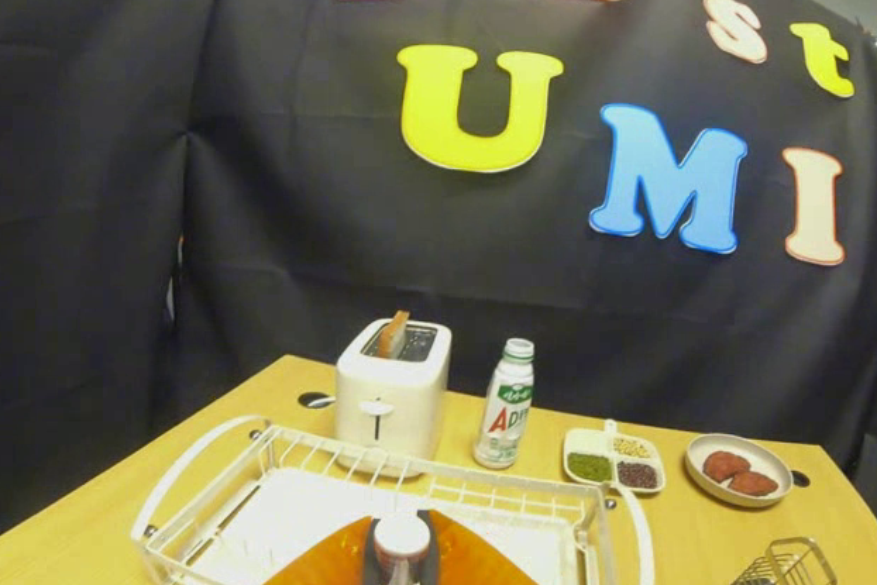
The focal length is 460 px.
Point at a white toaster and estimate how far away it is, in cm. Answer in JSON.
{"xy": [394, 391], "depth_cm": 48.8}
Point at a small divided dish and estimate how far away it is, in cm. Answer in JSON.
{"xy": [612, 463], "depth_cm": 57.7}
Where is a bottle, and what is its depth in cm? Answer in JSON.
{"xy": [505, 406], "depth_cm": 53.7}
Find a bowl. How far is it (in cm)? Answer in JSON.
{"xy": [736, 470], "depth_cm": 53.1}
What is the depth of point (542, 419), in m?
0.725
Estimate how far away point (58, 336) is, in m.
0.659
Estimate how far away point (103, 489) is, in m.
0.429
